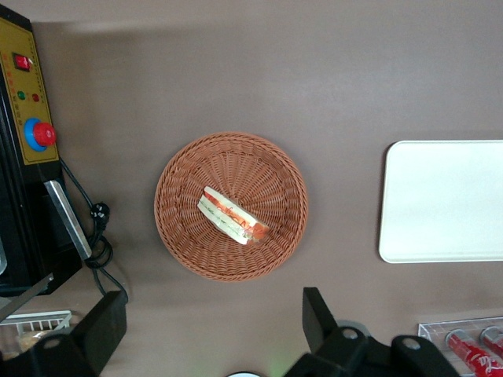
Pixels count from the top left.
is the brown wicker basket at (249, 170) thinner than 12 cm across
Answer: No.
